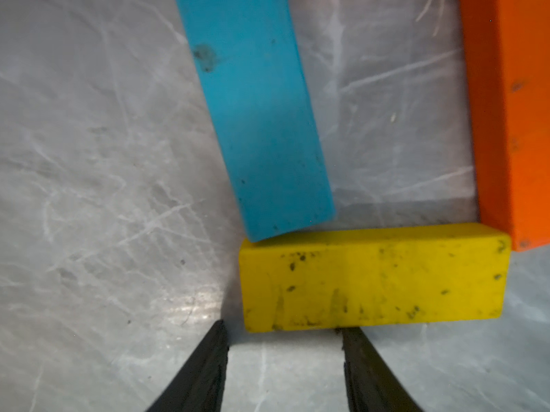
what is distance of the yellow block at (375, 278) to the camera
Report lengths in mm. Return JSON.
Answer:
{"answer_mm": 77}
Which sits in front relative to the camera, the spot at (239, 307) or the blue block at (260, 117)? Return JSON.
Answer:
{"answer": "blue block at (260, 117)"}
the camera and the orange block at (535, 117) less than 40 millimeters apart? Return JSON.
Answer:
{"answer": false}
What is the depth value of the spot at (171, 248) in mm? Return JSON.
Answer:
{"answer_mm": 93}
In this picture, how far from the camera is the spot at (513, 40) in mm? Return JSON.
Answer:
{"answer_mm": 62}
